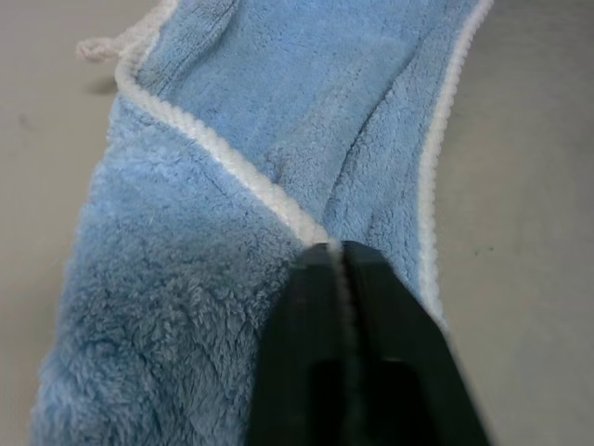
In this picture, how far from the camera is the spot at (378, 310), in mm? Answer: 67
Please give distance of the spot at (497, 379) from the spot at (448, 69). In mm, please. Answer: 115
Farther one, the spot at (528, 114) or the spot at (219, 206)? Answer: spot at (528, 114)
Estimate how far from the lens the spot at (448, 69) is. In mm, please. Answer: 145
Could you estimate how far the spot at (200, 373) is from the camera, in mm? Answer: 80
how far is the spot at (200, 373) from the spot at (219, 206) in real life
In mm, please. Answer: 44
